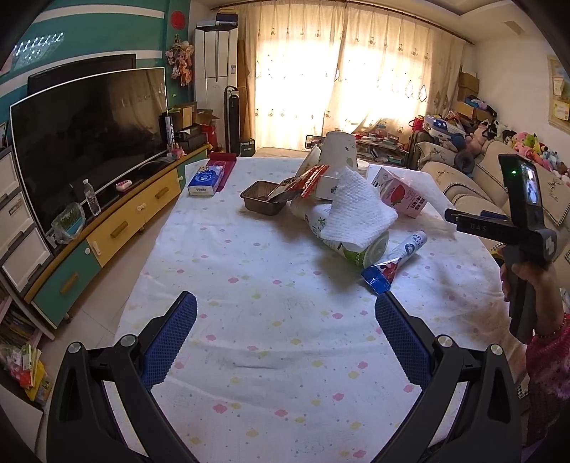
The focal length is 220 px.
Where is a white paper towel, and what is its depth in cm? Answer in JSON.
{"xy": [359, 217], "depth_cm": 23.3}
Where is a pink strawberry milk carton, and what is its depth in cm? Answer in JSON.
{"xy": [396, 193], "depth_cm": 31.0}
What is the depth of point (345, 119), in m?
2.507
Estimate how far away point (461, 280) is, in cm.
24.3
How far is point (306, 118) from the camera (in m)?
2.570
